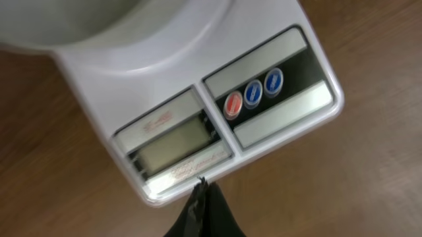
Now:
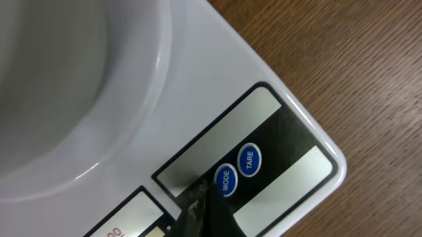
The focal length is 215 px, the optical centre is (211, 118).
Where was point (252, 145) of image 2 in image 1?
[278, 70]
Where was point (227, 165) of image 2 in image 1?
[257, 81]
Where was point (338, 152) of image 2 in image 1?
[339, 89]
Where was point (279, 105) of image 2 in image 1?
[305, 44]
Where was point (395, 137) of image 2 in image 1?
[385, 92]
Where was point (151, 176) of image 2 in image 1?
[202, 79]
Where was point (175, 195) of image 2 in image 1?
[215, 97]
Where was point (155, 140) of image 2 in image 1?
[210, 53]
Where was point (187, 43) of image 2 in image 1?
out of view
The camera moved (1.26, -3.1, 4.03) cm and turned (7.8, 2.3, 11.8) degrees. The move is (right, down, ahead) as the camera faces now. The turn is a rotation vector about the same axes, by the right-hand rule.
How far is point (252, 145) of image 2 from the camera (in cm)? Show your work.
Same point in image 1: (278, 70)
Lens distortion: small
Without the rotation = (278, 70) rotated by (-7.8, -2.3, -11.8) degrees = (259, 89)
Parallax in y = 89 - 145 = -56 px
Pixels from centre = 89 - 118 = -29 px
Depth = (focal length * move down - pixels from centre * move ahead) / parallax = (215 * (-3.1) - (-29) * 4.03) / (-56) = (-666.5 - (-116.87)) / (-56) = -549.63 / (-56) = 9.8 cm
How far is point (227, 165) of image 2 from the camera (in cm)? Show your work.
Same point in image 1: (257, 81)
Lens distortion: small
Without the rotation = (257, 81) rotated by (-7.8, -2.3, -11.8) degrees = (242, 103)
Parallax in y = 103 - 165 = -62 px
Pixels from centre = 103 - 118 = -15 px
Depth = (focal length * move down - pixels from centre * move ahead) / parallax = (215 * (-3.1) - (-15) * 4.03) / (-62) = (-666.5 - (-60.45)) / (-62) = -606.05 / (-62) = 9.8 cm
